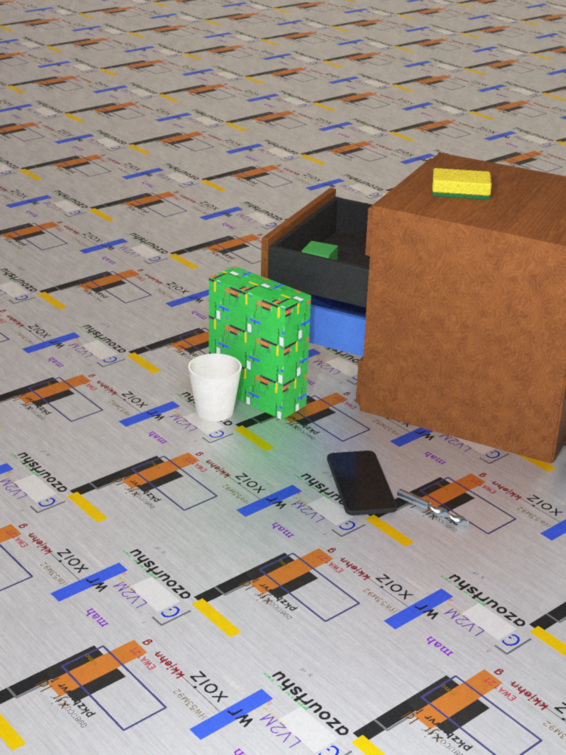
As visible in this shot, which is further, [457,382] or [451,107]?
[451,107]

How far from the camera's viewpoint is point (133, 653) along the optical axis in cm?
154.0

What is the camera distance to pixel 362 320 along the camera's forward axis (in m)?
1.994

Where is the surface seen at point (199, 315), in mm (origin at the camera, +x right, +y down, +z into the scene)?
(-154, -114, 2339)

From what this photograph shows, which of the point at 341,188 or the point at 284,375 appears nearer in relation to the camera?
the point at 284,375

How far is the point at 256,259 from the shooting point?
2.569 meters

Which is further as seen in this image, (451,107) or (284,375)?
(451,107)

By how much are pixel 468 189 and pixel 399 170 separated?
45.30 inches

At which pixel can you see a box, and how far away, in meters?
[261,338], 1.986 meters

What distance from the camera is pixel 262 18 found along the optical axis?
430.6 centimetres

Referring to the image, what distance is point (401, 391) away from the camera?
6.576 feet

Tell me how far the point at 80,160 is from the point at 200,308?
851mm

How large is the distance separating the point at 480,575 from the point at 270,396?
49.3 centimetres

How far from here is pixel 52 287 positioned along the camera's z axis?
242.5 cm

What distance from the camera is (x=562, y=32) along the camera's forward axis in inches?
167.56

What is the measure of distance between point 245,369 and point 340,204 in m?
0.369

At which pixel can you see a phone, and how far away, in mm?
(361, 483), 1860 mm

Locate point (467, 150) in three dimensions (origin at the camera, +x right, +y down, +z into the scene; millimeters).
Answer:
(464, -570, 3185)

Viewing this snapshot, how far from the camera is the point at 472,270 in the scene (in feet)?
6.086
